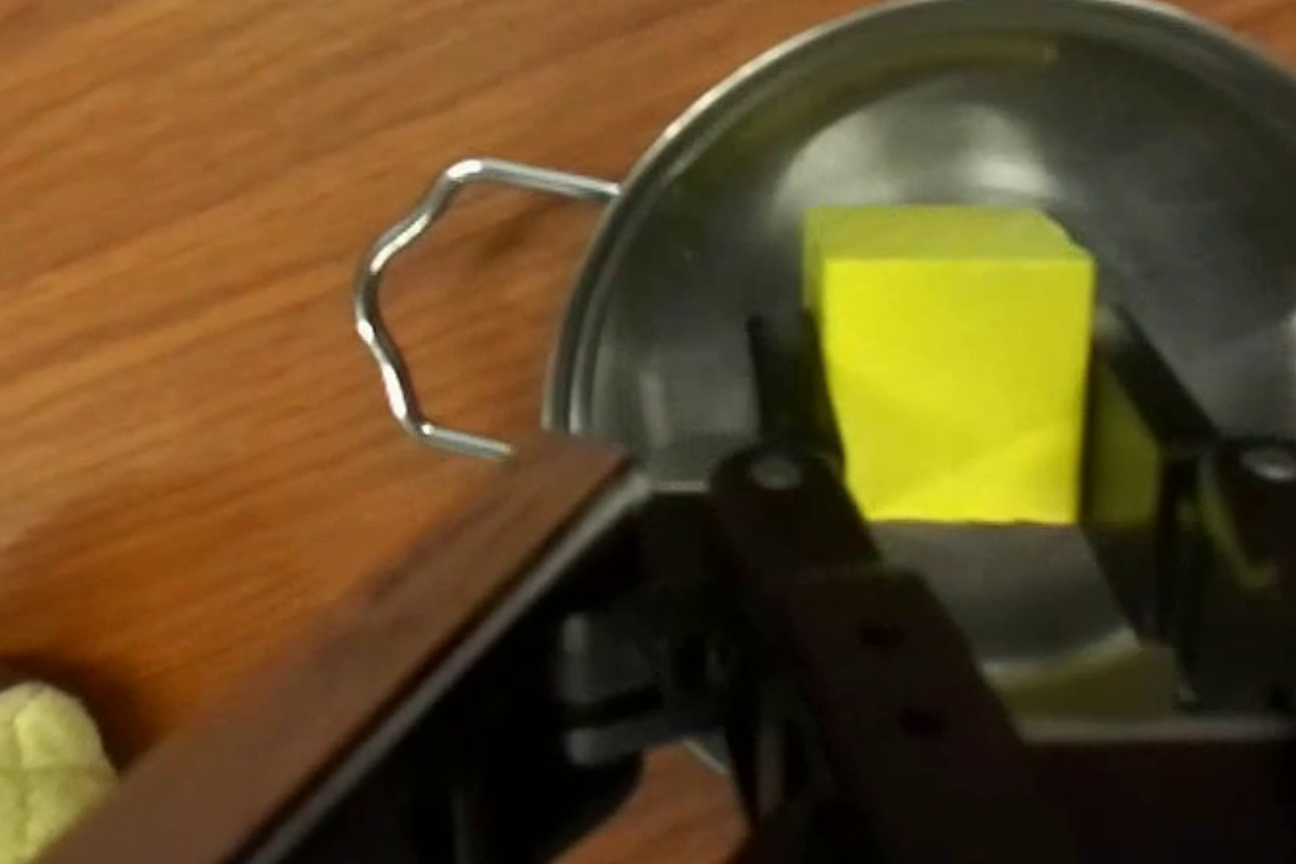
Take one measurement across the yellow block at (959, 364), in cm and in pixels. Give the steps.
Physical size ≈ 2.8 cm
Opposite edges: (826, 364), (1086, 364)
Size in the image = 1086 - 826 = 260 px
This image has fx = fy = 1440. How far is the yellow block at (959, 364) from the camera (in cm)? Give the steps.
Depth = focal length * physical size / size in the image = 1440 * 2.8 / 260 = 15.5 cm
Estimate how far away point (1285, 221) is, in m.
0.169
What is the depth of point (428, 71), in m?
0.193
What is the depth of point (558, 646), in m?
0.108
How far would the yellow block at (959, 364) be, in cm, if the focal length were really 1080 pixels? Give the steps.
Depth = focal length * physical size / size in the image = 1080 * 2.8 / 260 = 11.6 cm
